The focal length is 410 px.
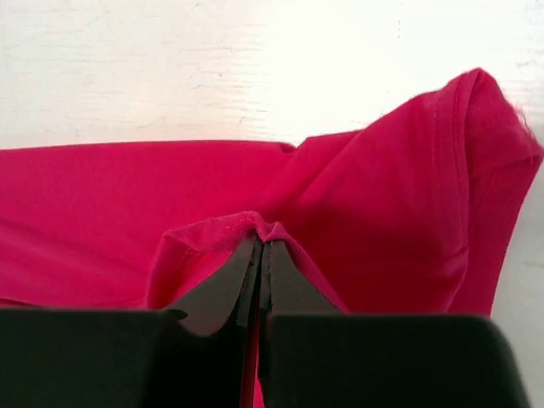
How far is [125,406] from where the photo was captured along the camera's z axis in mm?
30

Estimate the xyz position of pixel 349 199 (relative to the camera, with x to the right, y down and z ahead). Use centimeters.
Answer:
(3.6, -0.2, 19.0)

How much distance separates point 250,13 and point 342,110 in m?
0.07

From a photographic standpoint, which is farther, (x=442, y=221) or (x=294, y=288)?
(x=442, y=221)

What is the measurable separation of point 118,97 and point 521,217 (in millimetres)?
222

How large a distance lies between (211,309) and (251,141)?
147mm

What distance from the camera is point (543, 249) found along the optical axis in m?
0.18

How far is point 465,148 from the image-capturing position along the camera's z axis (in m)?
0.17

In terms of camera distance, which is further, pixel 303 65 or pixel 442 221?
pixel 303 65

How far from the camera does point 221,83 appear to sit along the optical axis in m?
0.22

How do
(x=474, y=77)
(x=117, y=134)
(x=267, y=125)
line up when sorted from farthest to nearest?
(x=117, y=134) > (x=267, y=125) > (x=474, y=77)

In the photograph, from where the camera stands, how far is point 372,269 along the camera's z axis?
193 mm

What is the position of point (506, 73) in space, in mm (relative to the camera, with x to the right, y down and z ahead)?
(101, -56, 170)

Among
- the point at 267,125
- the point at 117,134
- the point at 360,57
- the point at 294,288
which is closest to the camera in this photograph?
the point at 294,288

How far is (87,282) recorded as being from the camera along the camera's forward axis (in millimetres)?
260

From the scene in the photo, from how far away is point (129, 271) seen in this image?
25.0 cm

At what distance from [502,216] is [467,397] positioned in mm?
166

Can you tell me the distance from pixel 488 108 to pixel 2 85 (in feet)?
0.96

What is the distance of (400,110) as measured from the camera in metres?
0.18

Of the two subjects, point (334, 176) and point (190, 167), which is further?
point (190, 167)

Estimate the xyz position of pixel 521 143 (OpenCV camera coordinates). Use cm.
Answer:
(10.3, -2.5, 16.4)

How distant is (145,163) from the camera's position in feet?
0.79

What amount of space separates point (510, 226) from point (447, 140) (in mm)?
46
